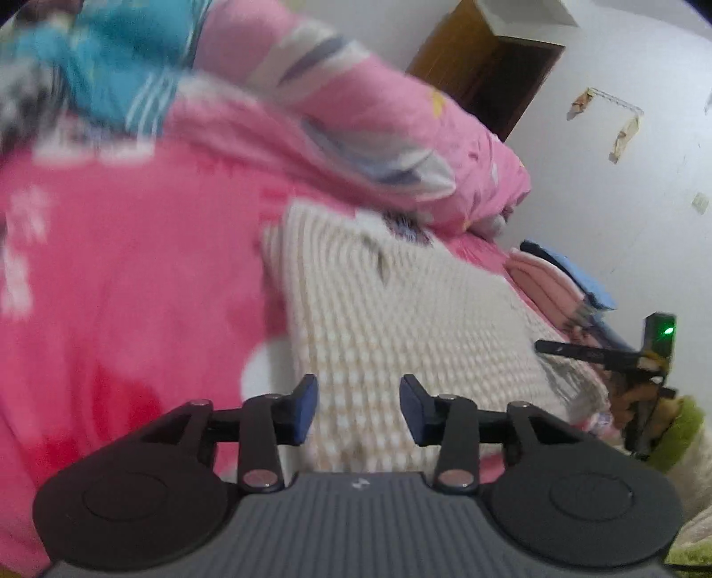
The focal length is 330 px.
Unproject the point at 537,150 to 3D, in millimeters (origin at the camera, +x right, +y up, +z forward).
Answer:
(1220, 1050, 1845)

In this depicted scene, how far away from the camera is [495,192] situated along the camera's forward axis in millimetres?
917

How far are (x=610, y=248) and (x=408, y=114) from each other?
1524 millimetres

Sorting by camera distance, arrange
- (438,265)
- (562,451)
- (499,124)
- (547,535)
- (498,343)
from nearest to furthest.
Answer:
(547,535), (562,451), (498,343), (438,265), (499,124)

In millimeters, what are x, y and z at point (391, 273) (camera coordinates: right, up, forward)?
(33, 31, 327)

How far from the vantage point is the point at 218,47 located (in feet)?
1.58

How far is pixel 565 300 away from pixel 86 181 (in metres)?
0.96

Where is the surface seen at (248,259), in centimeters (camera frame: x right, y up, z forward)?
(-10.0, 4.1, 29.2)

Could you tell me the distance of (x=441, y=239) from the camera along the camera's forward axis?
0.74 metres

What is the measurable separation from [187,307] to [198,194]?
21.4 centimetres

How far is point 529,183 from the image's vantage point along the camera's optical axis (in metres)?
1.09

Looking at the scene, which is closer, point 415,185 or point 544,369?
point 544,369

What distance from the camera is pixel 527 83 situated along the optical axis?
6.299 feet

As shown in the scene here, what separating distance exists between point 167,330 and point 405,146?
1.795ft

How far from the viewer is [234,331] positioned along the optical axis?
0.21m

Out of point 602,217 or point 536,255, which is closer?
point 536,255

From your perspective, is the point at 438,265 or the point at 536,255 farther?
the point at 536,255

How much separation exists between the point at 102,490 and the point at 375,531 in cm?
5.5

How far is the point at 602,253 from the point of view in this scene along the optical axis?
1434 millimetres

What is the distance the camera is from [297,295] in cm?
21.5

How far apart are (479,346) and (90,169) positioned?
48.1cm

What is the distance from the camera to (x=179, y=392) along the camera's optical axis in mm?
156

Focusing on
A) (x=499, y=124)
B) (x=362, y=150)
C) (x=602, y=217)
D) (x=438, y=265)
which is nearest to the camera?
(x=438, y=265)
